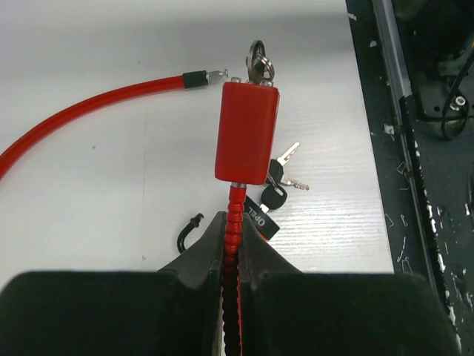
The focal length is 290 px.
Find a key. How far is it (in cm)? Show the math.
Position in the image: (274, 198)
Edge pixels: (265, 188), (282, 205)
Size in pixels = sqrt((282 - 265)^2 + (205 - 188)^2) = 24 px
Physical size: about 2.2 cm
Depth = focal length * physical size / size in pixels = 290 * 2.2 / 24 = 26.6 cm
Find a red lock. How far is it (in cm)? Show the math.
Position in the image: (249, 107)
Edge pixels: (241, 182), (252, 84)
Size in pixels = sqrt((252 - 241)^2 + (182 - 84)^2) = 99 px
Physical size: about 3.0 cm
Depth = focal length * physical size / size in pixels = 290 * 3.0 / 99 = 8.8 cm
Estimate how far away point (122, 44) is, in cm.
33.4
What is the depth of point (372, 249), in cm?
27.5
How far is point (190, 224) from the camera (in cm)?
27.7
